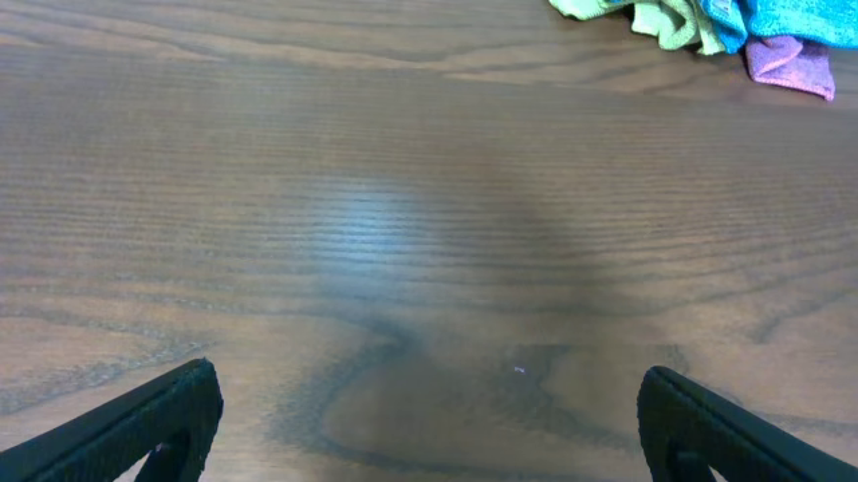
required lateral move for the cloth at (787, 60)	right
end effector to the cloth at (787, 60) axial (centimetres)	27.4
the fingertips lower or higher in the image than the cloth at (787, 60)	lower
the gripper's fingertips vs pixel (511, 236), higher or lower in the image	lower
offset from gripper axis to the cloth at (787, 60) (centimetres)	right by 26.5, then up by 5.9
